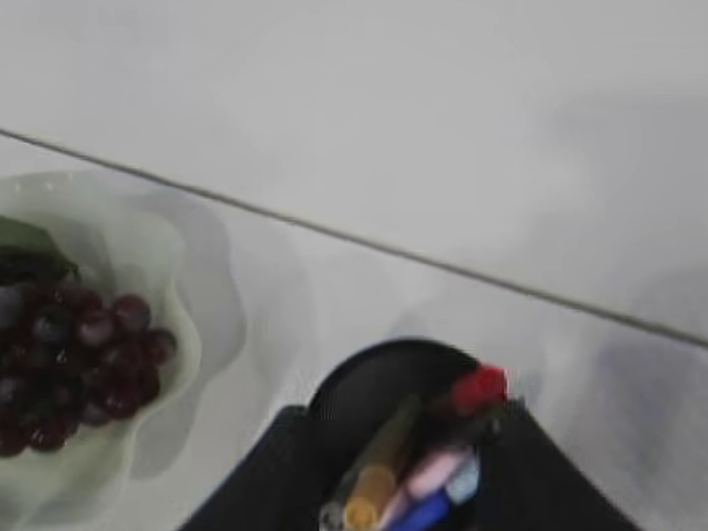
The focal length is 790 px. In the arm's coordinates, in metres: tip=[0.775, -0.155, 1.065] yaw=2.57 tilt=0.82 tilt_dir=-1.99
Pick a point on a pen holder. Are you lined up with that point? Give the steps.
Pen holder: at (363, 384)
Spot straight below the gripper: (465, 511)
Offset right in the picture: about -0.039 m
Offset up in the picture: about 0.052 m
Picture right, in the arm's axes = (cos(yaw), sin(yaw)) = (cos(2.57), sin(2.57)) = (-0.841, 0.541)
Picture up, in the arm's axes = (-sin(yaw), cos(yaw)) = (-0.541, -0.841)
Move = offset right * picture right + offset up * picture up = -0.039 * (-0.841, 0.541) + 0.052 * (-0.541, -0.841) = (0.005, -0.065) m
New position = tip + move = (0.775, -0.155) + (0.005, -0.065) = (0.780, -0.220) m
Distance to move = sqrt(0.005^2 + (-0.065)^2) = 0.065 m
Lined up (within 0.02 m)? 0.065 >= 0.02, so no
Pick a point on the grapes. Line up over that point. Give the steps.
Grapes: at (34, 363)
Spot straight below the gripper: (465, 511)
Offset right in the picture: about -0.197 m
Offset up in the picture: about 0.075 m
Picture right, in the arm's axes = (cos(yaw), sin(yaw)) = (cos(2.57), sin(2.57)) = (-0.841, 0.541)
Picture up, in the arm's axes = (-sin(yaw), cos(yaw)) = (-0.541, -0.841)
Move = offset right * picture right + offset up * picture up = -0.197 * (-0.841, 0.541) + 0.075 * (-0.541, -0.841) = (0.125, -0.170) m
New position = tip + move = (0.775, -0.155) + (0.125, -0.170) = (0.900, -0.325) m
Distance to move = sqrt(0.125^2 + (-0.170)^2) = 0.211 m
Lined up before moving (within 0.02 m)? 0.211 >= 0.02, so no
